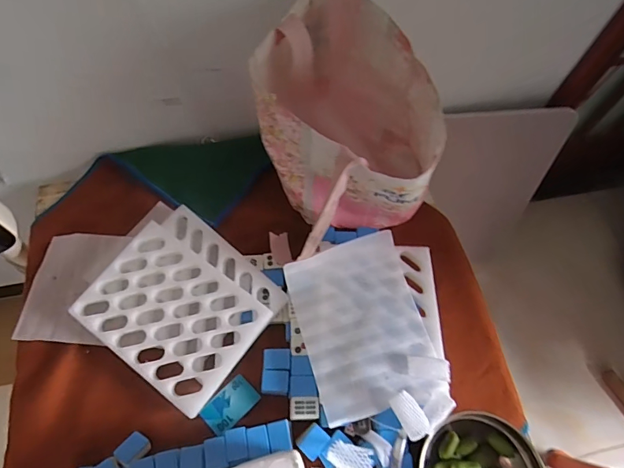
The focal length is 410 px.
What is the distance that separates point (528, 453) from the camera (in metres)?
0.613

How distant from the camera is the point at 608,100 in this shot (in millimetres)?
1004

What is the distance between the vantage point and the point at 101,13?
2.688 ft

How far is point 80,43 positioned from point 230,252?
1.787 feet

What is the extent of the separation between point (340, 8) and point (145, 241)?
0.489 m

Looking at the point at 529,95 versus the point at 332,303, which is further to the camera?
the point at 529,95

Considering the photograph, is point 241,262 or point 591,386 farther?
point 591,386

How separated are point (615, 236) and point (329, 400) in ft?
4.184

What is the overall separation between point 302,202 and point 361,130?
0.201 meters

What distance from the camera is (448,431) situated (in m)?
0.655

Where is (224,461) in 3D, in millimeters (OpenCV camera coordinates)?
(-129, 334, 602)

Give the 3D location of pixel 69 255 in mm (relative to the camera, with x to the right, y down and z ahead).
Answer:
(-449, 39, 756)

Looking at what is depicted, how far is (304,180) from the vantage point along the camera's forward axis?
720 millimetres

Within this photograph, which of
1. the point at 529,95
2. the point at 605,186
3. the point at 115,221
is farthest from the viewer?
the point at 605,186

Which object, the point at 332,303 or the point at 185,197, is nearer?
the point at 332,303

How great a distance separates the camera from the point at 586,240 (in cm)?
138.6

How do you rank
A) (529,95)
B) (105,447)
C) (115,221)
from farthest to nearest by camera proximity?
(529,95) > (115,221) > (105,447)

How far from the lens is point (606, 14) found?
2.345 feet

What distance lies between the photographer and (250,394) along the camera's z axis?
26.44 inches

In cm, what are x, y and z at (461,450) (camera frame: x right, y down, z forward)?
(23.8, 34.4, 64.9)

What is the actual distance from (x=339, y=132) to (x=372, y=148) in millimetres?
89

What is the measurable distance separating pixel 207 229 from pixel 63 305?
11.10 inches
